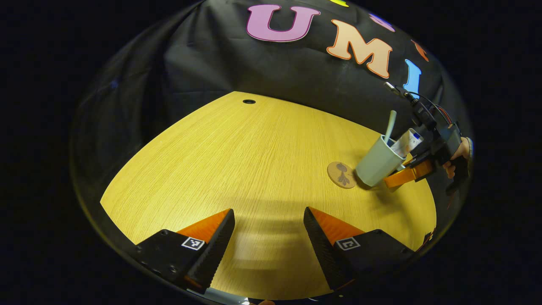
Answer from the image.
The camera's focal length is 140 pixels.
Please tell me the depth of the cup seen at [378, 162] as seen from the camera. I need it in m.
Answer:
0.208 m
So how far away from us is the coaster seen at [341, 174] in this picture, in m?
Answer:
0.286 m
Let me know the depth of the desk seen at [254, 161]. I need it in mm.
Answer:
275 mm
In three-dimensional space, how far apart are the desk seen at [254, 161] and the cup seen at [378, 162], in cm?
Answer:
25.7 cm
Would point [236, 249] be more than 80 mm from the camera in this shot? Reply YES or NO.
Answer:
YES
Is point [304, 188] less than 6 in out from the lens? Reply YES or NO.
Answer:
NO
